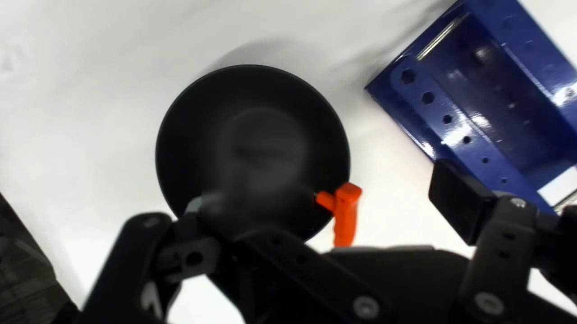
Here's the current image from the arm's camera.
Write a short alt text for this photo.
A robot gripper reaches over a white surface with a black bowl, a bright orange object and a shiny blue tray.

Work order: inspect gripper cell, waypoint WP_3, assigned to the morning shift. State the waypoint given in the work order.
The waypoint given is WP_3.

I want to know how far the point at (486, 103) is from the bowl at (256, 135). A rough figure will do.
24cm

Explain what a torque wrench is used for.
A torque wrench is used to tighten a bolt or nut to a specific torque.

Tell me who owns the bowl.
I can't tell who owns the bowl from a photo.

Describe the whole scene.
A round black bowl sits on a white surface, with a glossy blue tray with holes along its rim off to the right. Dark gripper parts fill the bottom of the view, and a small orange-red object shows near the bowl's edge.

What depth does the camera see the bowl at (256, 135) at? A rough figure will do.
37cm

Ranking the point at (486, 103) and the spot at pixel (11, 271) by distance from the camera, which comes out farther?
the spot at pixel (11, 271)

